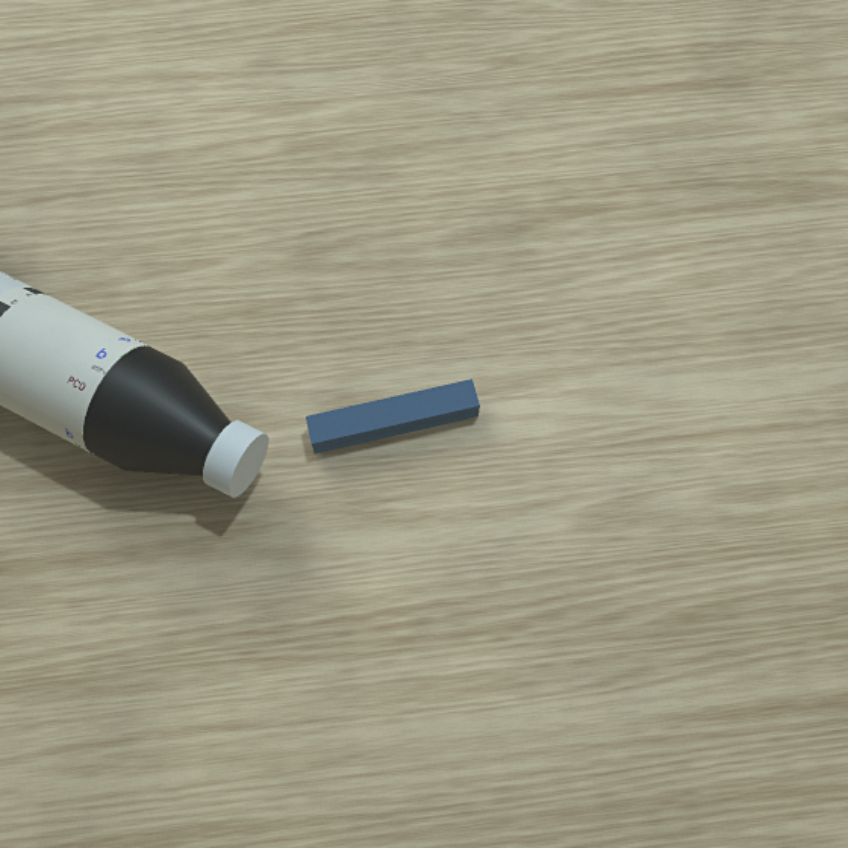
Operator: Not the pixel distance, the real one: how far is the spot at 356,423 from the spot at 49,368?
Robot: 5.1 inches
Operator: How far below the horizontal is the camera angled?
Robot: 69°
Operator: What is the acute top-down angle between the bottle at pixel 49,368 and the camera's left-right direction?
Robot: 28°
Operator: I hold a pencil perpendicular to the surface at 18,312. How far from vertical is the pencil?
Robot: 18°
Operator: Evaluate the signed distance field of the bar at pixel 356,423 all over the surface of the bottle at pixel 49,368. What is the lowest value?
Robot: 0.7 inches
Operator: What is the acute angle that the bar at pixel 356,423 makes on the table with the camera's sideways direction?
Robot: 14°
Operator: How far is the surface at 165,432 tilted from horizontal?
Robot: 32°
